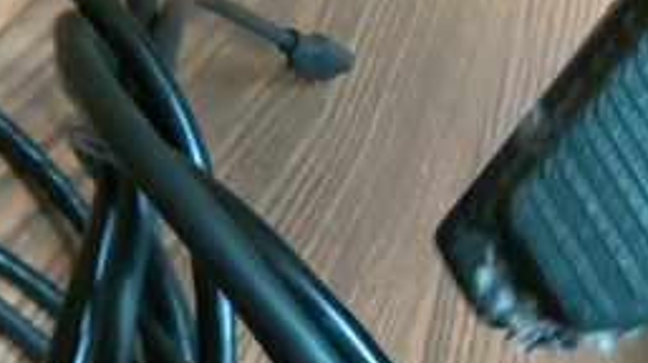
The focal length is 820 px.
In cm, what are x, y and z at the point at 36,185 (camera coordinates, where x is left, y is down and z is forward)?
(5.9, 0.1, 16.3)

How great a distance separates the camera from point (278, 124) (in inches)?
9.10

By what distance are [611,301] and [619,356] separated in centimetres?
34.9

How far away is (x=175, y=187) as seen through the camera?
78 millimetres

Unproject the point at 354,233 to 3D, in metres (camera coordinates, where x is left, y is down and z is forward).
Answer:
(-0.009, 0.016, 0.249)

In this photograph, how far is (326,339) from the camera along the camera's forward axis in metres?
0.076

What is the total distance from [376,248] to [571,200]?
179mm

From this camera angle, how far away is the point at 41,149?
0.163 meters

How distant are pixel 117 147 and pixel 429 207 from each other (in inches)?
8.45

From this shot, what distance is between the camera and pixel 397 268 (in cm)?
26.2

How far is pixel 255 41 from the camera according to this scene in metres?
0.231

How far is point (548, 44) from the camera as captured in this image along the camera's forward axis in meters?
0.408

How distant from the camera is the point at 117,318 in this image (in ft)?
0.306

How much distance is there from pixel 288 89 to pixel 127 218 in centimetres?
14.9

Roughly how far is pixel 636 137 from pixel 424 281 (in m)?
0.199

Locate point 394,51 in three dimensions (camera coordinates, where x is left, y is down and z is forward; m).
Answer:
(-0.024, -0.045, 0.292)

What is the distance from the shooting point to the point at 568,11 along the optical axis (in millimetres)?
444
